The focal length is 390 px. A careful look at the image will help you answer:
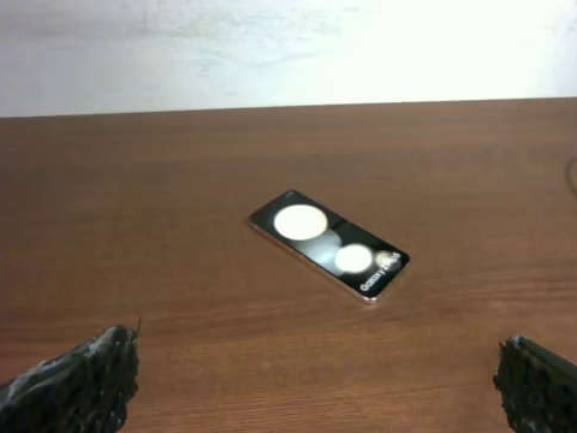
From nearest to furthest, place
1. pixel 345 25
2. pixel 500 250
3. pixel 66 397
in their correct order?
pixel 66 397 < pixel 500 250 < pixel 345 25

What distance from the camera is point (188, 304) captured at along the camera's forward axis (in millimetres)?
352

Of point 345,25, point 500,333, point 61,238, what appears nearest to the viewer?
point 500,333

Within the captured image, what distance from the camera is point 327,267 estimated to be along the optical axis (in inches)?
14.47

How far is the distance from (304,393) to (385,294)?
11.5cm

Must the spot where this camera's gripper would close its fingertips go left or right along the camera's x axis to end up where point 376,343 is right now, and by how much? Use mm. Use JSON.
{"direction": "right", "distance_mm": 64}

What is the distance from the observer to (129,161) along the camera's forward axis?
531mm

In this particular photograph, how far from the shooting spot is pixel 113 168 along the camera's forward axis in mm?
519

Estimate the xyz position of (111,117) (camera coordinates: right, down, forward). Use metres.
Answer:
(-0.273, -0.154, 0.631)

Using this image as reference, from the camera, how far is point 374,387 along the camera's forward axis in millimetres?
285

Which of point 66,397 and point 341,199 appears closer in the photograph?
point 66,397

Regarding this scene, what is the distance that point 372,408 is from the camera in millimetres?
274

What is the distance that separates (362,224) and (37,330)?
31.0cm

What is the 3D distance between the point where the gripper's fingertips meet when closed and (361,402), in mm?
213

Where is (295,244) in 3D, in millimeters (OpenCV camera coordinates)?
(8, 28, 393)

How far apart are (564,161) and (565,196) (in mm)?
88

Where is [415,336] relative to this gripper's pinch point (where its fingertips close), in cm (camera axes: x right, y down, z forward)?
(9.7, 6.5, 22.0)

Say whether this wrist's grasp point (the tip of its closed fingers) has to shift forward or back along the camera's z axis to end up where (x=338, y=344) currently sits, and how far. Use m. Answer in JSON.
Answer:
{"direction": "forward", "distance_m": 0.219}

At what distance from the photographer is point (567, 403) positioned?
69mm

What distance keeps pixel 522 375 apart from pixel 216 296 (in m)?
0.30

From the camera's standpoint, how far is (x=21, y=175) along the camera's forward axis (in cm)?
51.6

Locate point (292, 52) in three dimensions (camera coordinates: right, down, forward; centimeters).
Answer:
(0.7, -24.7, 58.9)

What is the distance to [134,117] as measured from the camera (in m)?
0.63

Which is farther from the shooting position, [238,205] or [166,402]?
[238,205]

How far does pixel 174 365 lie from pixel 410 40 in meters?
0.55

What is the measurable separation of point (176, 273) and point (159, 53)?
1.189ft

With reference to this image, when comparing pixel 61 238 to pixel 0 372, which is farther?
pixel 61 238
